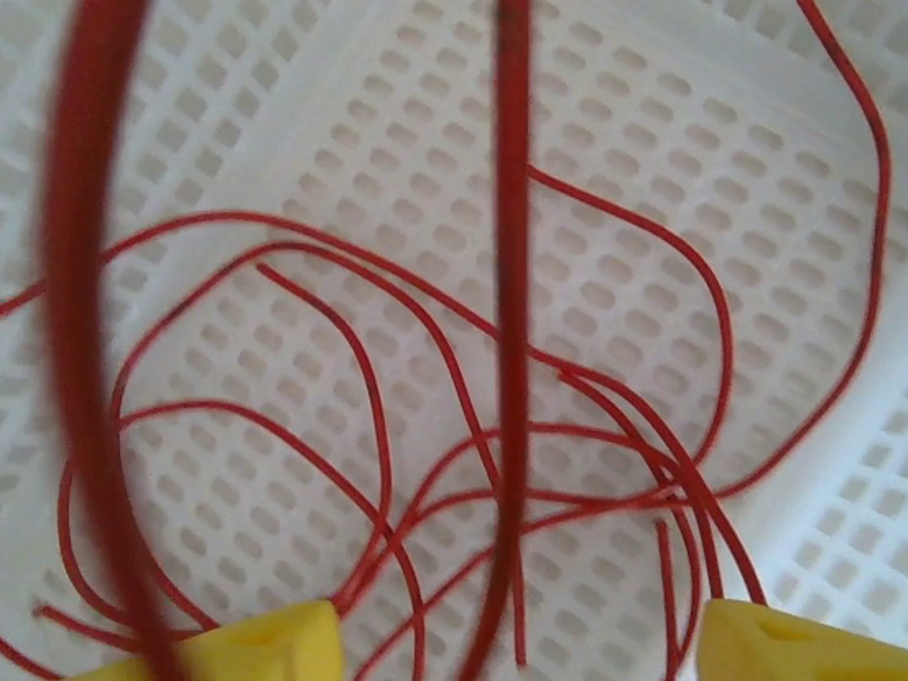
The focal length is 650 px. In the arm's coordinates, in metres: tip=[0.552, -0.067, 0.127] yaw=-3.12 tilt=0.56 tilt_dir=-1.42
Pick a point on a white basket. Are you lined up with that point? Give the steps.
White basket: pixel (329, 114)
Spot straight below the gripper: (545, 547)
Offset right in the picture ≈ -0.064 m
Offset up in the picture ≈ 0.133 m
Picture right, in the arm's axes = (cos(yaw), sin(yaw)) = (cos(-3.12), sin(-3.12)) = (-1.000, -0.022)
Picture up, in the arm's axes = (-sin(yaw), cos(yaw)) = (0.022, -1.000)
Move = offset right * picture right + offset up * picture up = -0.064 * (-1.000, -0.022) + 0.133 * (0.022, -1.000) = (0.067, -0.132) m
Target = tip + move = (0.552, -0.067) + (0.067, -0.132) = (0.619, -0.199) m
Distance to move = sqrt(0.067^2 + (-0.132)^2) = 0.148 m
Lined up (within 0.02 m)? 0.148 >= 0.02, so no
